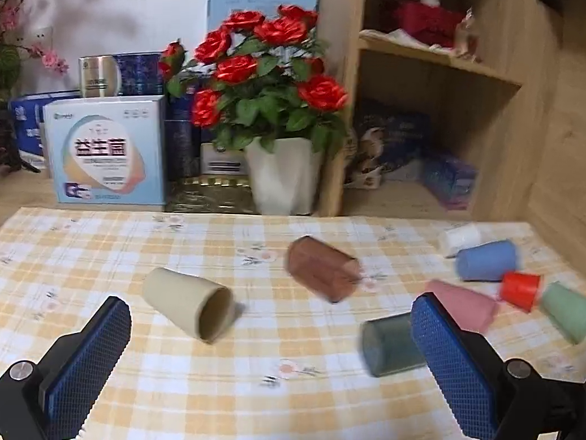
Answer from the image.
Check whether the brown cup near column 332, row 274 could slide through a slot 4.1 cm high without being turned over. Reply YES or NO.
NO
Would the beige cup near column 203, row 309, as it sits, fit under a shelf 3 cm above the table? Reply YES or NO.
NO
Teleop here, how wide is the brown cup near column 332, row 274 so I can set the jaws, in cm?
6.7 cm wide.
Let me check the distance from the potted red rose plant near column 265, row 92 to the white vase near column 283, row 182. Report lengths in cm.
I'd say 19.7 cm.
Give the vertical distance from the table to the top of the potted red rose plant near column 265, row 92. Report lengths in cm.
Its top is 36.9 cm up.
